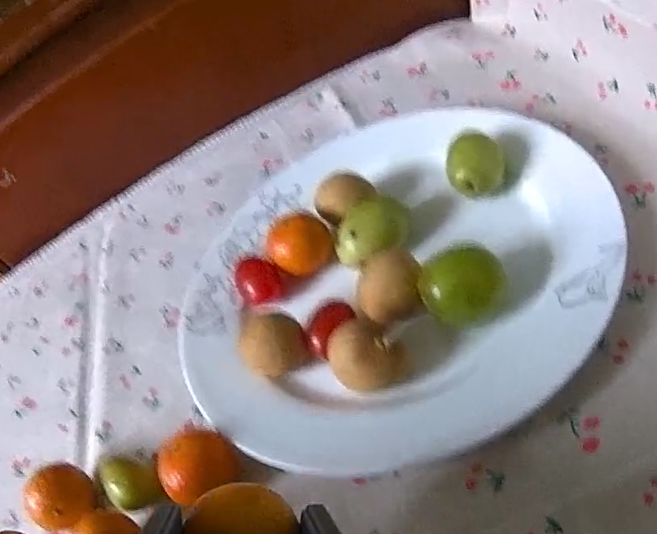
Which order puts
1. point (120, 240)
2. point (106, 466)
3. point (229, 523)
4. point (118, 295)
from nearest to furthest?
point (229, 523), point (106, 466), point (118, 295), point (120, 240)

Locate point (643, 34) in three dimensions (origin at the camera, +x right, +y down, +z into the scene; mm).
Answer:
(153, -117, 249)

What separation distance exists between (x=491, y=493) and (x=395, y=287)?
0.282ft

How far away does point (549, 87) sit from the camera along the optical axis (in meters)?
0.319

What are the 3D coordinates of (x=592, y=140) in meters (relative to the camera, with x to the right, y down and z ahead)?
(0.132, -0.067, 0.279)

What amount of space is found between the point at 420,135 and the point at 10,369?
30.0 centimetres

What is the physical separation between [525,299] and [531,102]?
0.471 feet

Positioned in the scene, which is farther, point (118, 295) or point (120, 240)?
point (120, 240)

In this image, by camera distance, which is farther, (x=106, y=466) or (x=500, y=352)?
(x=106, y=466)

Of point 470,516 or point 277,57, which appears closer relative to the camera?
point 470,516

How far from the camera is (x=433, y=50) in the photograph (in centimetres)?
38.6

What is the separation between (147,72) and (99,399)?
0.223 meters

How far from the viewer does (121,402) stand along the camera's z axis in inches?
11.48

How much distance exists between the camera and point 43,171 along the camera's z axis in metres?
0.413

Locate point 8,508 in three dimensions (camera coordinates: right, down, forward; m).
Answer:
(-0.172, 0.127, 0.275)

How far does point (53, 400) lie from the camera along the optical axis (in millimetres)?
322

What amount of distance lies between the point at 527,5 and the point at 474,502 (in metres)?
0.299

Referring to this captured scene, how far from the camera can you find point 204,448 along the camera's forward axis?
0.221 meters

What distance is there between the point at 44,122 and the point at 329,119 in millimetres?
198

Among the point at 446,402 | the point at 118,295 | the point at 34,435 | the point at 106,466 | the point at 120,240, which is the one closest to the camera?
the point at 446,402

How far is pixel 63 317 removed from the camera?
0.373 meters

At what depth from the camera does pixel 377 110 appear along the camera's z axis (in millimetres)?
371

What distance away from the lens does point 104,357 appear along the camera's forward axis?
32.2 cm
